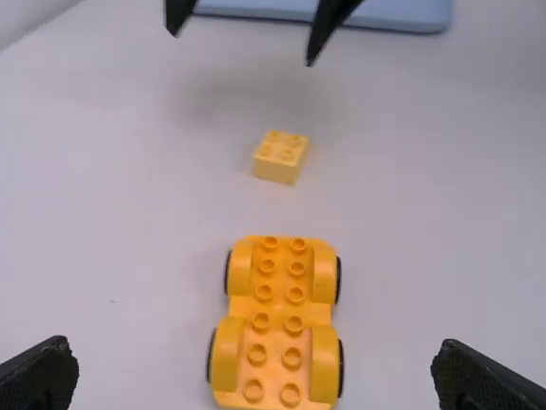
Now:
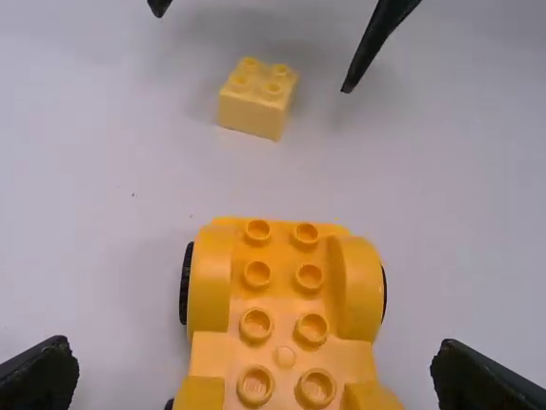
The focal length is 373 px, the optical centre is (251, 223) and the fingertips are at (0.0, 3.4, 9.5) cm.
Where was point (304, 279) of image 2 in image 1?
[293, 269]
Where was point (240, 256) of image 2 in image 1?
[258, 256]
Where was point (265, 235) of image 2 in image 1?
[274, 245]
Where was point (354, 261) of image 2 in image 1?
[320, 260]
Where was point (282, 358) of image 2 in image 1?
[277, 309]
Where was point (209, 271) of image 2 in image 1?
[238, 264]
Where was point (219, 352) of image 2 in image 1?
[243, 305]
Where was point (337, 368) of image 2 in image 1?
[307, 316]
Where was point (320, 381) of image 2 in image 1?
[296, 320]
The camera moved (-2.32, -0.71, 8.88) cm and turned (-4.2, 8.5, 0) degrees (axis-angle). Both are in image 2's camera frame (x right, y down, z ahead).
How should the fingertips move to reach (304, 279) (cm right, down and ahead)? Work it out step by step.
Match in image 1: (293, 269)
Lens distortion: small
Corrected for the turn = (293, 269) rotated by (4.2, -8.5, 0) degrees = (237, 241)
Disparity in x = 237 - 304 = -67 px
Pixels from centre = 237 - 251 = -14 px
Depth = (focal length * move right - pixels from centre * move ahead) / disparity = (373 * (-2.32) - (-14) * 8.88) / (-67) = (-865.36 - (-124.32)) / (-67) = -741.04 / (-67) = 11.1 cm
Right of the camera = (x - centre x) * depth / focal length = (304 - 251) * 11.1 / 373 = 1.6 cm
Down from the camera = (y - centre y) * depth / focal length = (279 - 223) * 11.1 / 373 = 1.7 cm
Offset = (right, down, depth) - fingertips = (1.6, 1.7, 11.1) - (0.0, 3.4, 9.5) = (1.6, -1.7, 1.6) cm
Between the fingers? no
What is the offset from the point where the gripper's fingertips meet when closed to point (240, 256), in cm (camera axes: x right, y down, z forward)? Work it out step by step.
Match in image 1: (258, 256)
Lens distortion: small
Corrected for the turn = (258, 256) rotated by (4.2, -8.5, 0) degrees = (202, 229)
Disparity in x = 202 - 240 = -38 px
Pixels from centre = 202 - 251 = -49 px
Depth = (focal length * move right - pixels from centre * move ahead) / disparity = (373 * (-2.32) - (-49) * 8.88) / (-38) = (-865.36 - (-435.12)) / (-38) = -430.24 / (-38) = 11.3 cm
Right of the camera = (x - centre x) * depth / focal length = (240 - 251) * 11.3 / 373 = -0.3 cm
Down from the camera = (y - centre y) * depth / focal length = (256 - 223) * 11.3 / 373 = 1.0 cm
Offset = (right, down, depth) - fingertips = (-0.3, 1.0, 11.3) - (0.0, 3.4, 9.5) = (-0.3, -2.4, 1.8) cm
Between the fingers? no
